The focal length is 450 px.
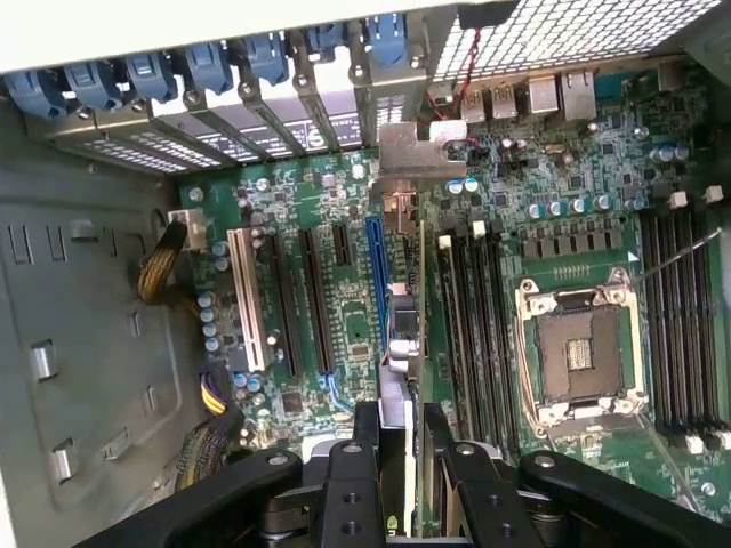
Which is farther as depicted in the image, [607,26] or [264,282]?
[264,282]

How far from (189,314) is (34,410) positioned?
0.407 feet

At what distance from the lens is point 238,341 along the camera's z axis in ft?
0.923

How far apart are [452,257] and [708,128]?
0.169 metres

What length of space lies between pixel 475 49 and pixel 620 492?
0.171 m

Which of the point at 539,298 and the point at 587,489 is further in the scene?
the point at 539,298

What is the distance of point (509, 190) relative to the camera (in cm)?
26.9

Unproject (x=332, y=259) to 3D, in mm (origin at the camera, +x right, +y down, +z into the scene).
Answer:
(-19, -12, 276)

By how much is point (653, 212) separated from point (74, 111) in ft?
0.949

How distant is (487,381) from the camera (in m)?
0.276

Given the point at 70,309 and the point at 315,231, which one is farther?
the point at 315,231

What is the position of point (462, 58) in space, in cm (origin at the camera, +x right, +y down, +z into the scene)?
(4.4, -9.9, 20.0)

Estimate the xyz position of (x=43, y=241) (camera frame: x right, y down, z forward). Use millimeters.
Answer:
(-122, -14, 169)

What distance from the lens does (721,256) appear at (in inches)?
10.59

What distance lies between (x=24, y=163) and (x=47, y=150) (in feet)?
0.049

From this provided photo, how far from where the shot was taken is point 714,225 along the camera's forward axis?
0.266 m

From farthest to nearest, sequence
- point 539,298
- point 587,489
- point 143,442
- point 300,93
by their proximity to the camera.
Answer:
point 539,298 → point 143,442 → point 300,93 → point 587,489

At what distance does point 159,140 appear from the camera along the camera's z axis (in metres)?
0.193

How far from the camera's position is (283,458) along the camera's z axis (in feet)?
0.335

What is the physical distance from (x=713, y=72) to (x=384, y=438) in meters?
0.233

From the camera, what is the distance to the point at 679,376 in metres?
0.274

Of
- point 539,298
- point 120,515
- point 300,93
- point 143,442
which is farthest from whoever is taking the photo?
point 539,298

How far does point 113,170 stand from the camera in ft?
0.721
